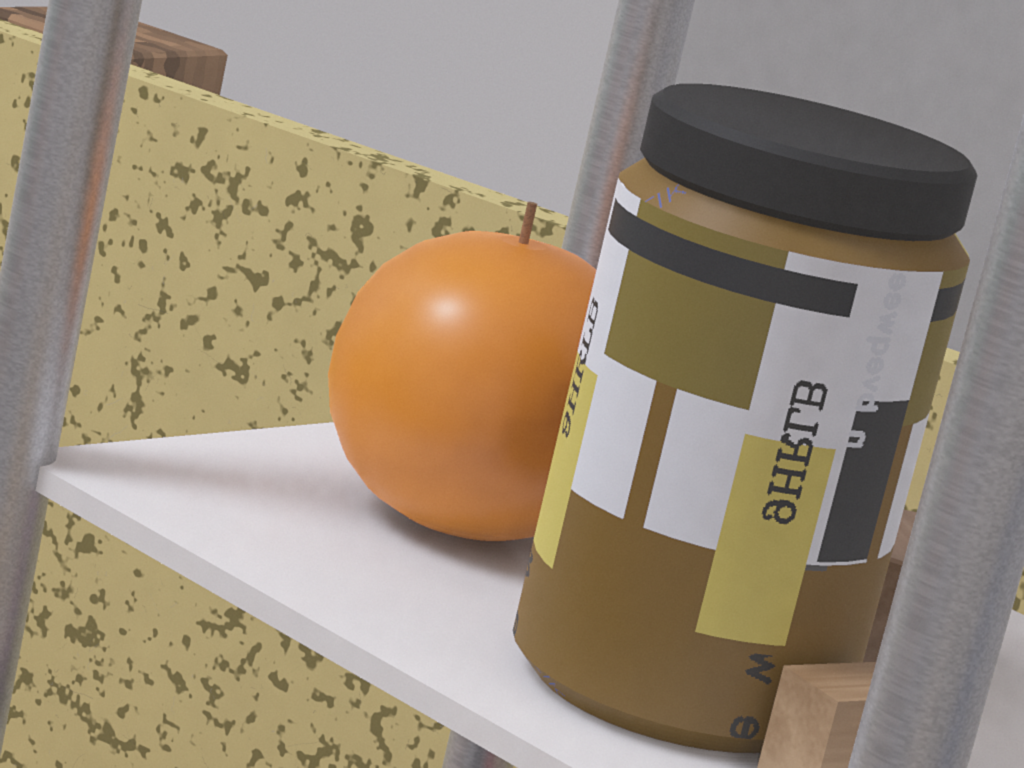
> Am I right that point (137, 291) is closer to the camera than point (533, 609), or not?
no
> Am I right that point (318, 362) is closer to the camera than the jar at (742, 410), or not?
no
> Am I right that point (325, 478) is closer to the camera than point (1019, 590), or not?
yes
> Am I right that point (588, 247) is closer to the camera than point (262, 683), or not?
yes
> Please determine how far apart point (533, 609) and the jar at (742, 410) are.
The vector from point (533, 609) to the jar at (742, 410) has a length of 0.072 m.
